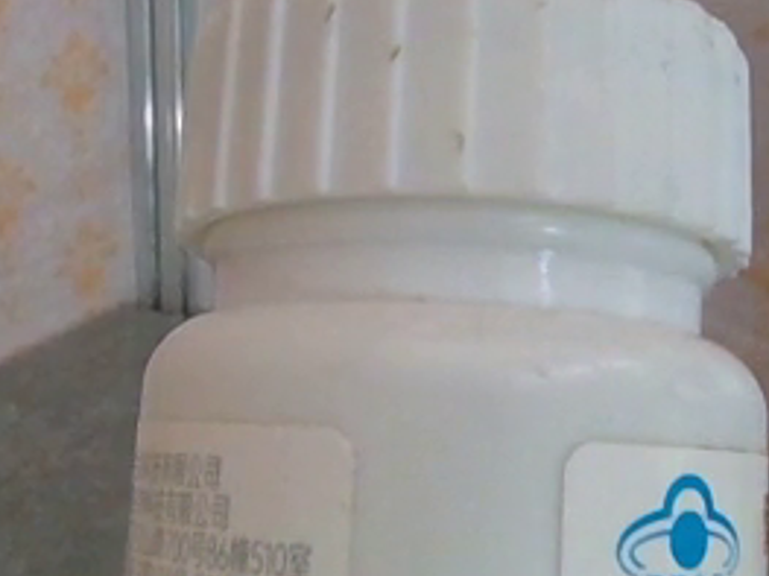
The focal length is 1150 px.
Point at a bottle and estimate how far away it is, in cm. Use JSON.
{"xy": [448, 548], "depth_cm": 6.0}
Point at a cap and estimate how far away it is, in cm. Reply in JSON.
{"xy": [463, 109], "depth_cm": 6.5}
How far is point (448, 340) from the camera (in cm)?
6.2
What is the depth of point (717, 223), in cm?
7.2
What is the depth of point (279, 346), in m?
0.064
